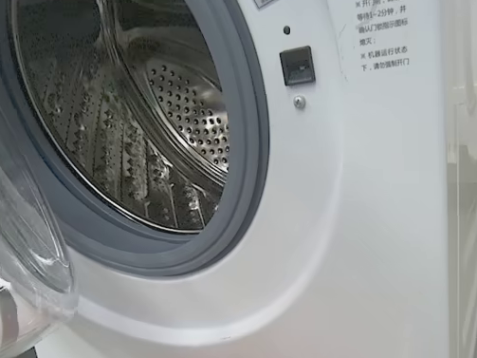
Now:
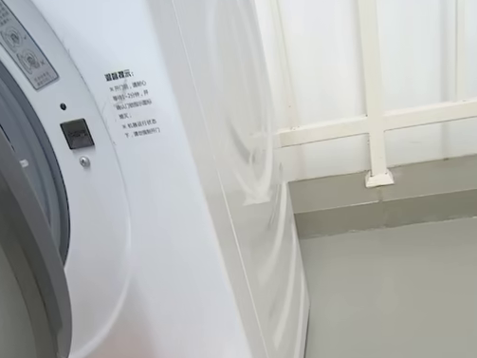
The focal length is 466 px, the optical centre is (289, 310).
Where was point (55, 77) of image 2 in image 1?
out of view
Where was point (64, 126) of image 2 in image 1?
[284, 56]
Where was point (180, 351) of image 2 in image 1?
[366, 333]
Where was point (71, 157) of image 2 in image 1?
[284, 95]
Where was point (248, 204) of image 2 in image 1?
[469, 163]
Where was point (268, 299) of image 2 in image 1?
[467, 285]
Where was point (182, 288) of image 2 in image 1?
[387, 264]
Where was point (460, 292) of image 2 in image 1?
out of view
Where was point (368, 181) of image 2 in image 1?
out of view
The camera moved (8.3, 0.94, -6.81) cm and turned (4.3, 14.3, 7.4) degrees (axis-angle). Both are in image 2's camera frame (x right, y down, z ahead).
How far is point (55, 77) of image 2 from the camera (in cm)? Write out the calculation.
In image 1: out of view, so can't triangulate
Depth ≈ 36.3 cm
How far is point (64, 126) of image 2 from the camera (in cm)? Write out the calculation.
In image 1: (284, 56)
Lens distortion: small
With the camera's turn undone = (284, 56) rotated by (-4.3, -14.3, -7.4) degrees = (136, 100)
Shift in x = 136 − 64 = 72 px
Pixels from centre = 136 − 289 = -153 px
Depth = (focal length × move right − pixels from centre × move ahead) / shift = (466 × 8.3 − (-153) × (-6.81)) / 72 = (3867.8 − 1041.93) / 72 = 2825.87 / 72 = 39.2 cm
